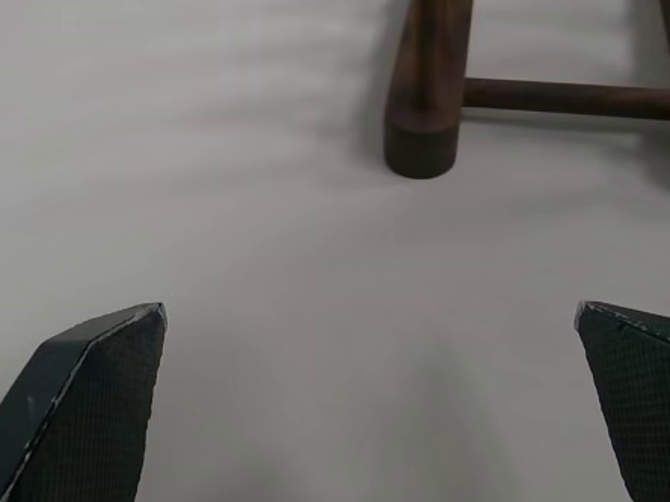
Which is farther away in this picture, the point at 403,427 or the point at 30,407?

The point at 403,427, it's more distant.

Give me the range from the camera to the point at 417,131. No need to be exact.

Looks like 17 centimeters.

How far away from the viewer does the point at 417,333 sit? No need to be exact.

It's roughly 14 centimeters from the lens.

